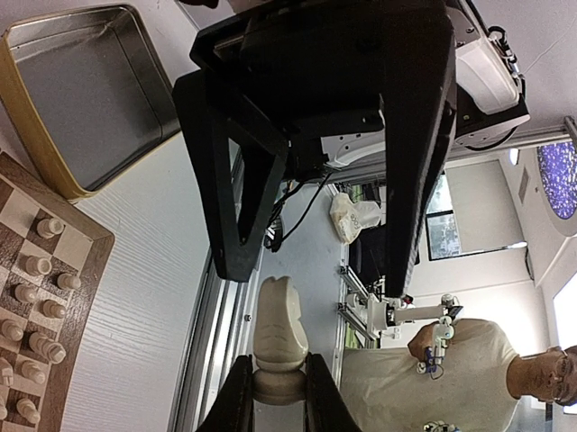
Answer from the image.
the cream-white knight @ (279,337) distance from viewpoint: 0.082 metres
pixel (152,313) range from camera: 0.331 metres
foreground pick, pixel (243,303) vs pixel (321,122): pixel (321,122)
